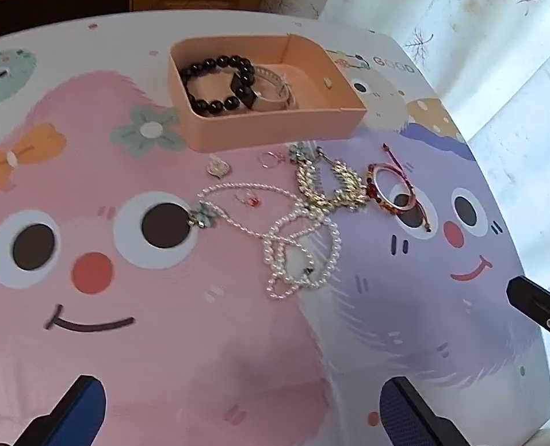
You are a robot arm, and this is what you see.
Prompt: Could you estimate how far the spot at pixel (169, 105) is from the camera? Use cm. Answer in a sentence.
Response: It's roughly 33.6 centimetres from the lens.

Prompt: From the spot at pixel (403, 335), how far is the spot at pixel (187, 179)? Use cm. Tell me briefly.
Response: Approximately 23.5 centimetres.

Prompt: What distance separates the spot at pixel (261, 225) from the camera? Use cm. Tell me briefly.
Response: Maybe 30.0 centimetres.

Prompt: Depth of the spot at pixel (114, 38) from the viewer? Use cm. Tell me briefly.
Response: Approximately 37.1 centimetres.

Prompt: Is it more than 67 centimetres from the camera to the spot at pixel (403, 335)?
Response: No.

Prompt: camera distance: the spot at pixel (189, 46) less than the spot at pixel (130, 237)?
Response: No.

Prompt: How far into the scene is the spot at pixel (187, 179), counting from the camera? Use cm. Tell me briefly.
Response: 30.1 centimetres or so.

